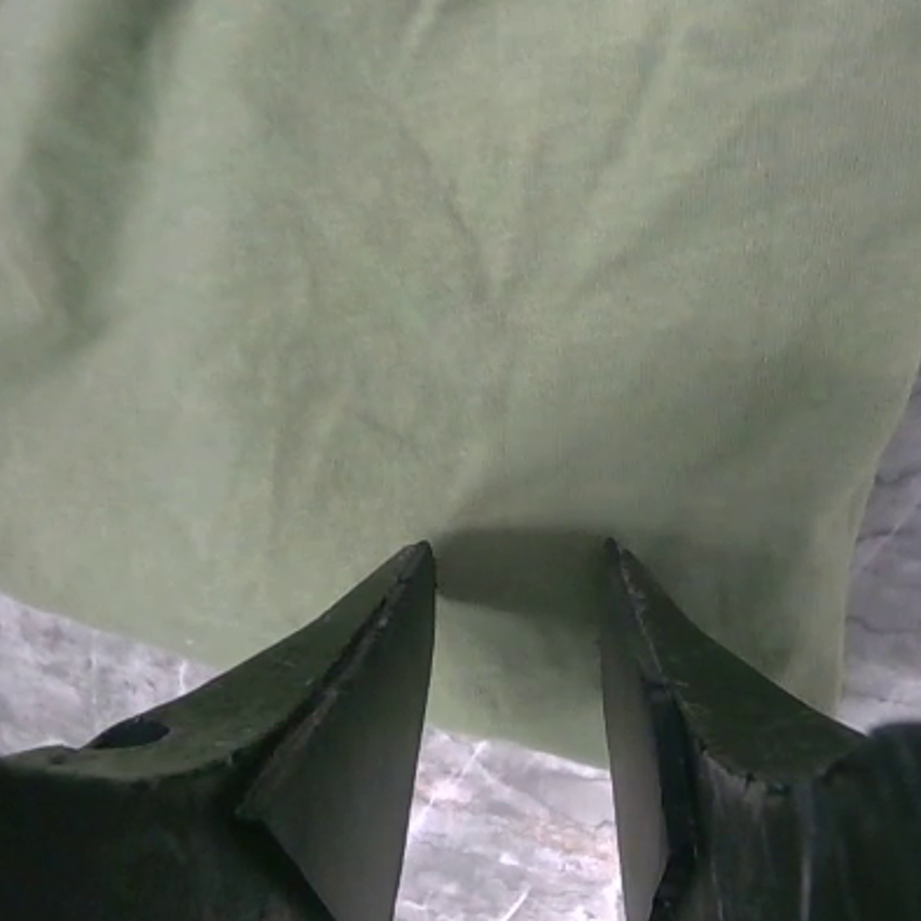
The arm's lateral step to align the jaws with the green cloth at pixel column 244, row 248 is four centimetres to the left.
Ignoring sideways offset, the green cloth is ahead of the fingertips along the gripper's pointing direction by four centimetres.
